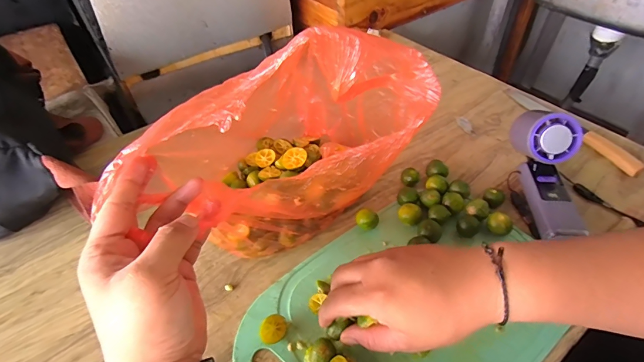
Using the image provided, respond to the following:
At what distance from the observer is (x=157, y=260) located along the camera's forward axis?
22.5 centimetres

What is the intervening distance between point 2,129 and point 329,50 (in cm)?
36.9

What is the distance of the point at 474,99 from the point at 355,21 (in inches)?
12.79

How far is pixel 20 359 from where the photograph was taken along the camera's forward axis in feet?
1.149

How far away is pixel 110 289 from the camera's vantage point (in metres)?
0.221

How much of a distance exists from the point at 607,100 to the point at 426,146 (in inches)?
44.21

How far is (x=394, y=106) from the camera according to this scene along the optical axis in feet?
1.270

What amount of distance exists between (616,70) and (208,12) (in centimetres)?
125.6

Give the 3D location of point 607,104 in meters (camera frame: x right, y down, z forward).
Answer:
(0.988, -0.266, 1.252)

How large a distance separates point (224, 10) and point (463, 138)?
1.811 feet

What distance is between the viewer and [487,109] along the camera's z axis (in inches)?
22.65

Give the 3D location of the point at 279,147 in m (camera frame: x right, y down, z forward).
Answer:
(-0.057, -0.045, 0.491)

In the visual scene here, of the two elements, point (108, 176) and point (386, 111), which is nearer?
point (108, 176)

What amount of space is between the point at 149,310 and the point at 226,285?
0.171m

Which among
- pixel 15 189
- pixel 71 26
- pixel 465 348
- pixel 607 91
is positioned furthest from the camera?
pixel 607 91

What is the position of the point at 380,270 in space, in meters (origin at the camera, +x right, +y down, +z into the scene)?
(0.046, 0.069, 0.283)

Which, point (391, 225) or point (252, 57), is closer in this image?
point (391, 225)

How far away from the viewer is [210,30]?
0.767 metres

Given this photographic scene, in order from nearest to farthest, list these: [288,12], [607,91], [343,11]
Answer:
1. [343,11]
2. [288,12]
3. [607,91]

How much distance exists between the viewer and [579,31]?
1.167 meters

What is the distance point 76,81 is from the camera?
2.340 ft

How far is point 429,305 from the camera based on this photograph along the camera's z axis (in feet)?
0.876

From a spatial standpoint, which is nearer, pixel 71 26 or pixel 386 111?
pixel 386 111
